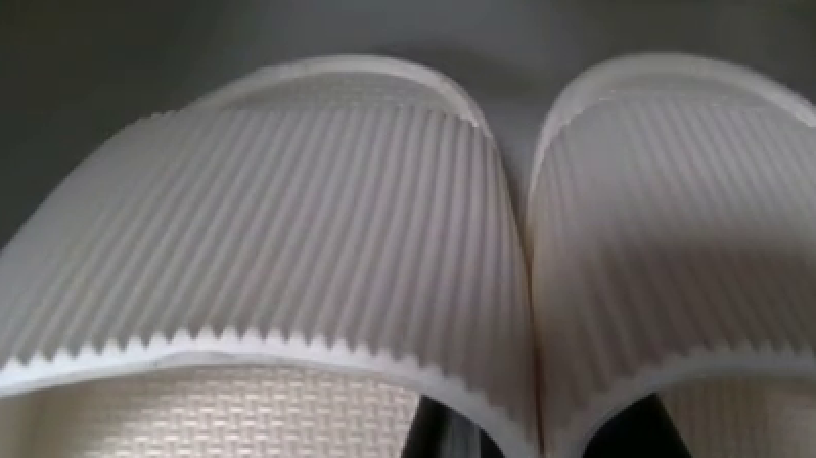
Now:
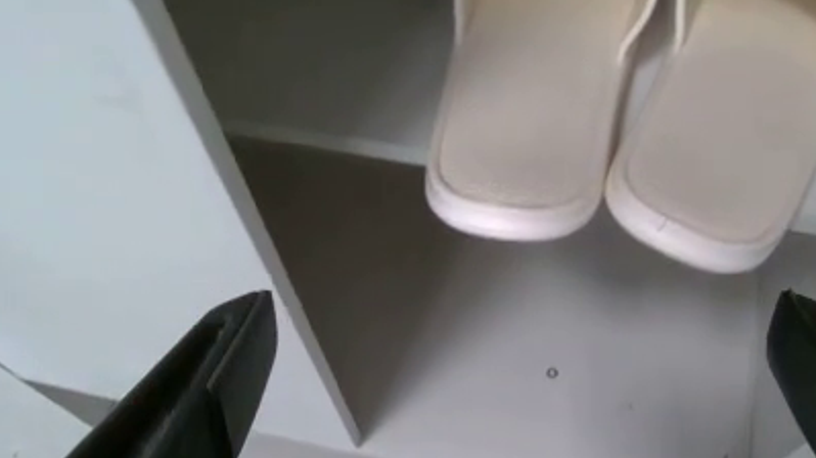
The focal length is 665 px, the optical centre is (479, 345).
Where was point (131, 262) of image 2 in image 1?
out of view
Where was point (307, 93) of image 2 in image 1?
out of view
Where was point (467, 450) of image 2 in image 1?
out of view
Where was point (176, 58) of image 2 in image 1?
out of view
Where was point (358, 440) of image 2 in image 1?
out of view
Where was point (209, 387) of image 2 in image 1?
on the gripper
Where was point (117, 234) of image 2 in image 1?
out of view
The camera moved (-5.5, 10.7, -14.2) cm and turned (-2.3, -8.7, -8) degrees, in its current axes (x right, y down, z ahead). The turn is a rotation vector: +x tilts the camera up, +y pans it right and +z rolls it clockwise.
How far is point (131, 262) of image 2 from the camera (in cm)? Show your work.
In image 1: out of view, so can't triangulate
Estimated depth ≈ 27.9 cm
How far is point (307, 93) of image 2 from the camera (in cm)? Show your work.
In image 1: out of view, so can't triangulate
Estimated depth ≈ 30.2 cm
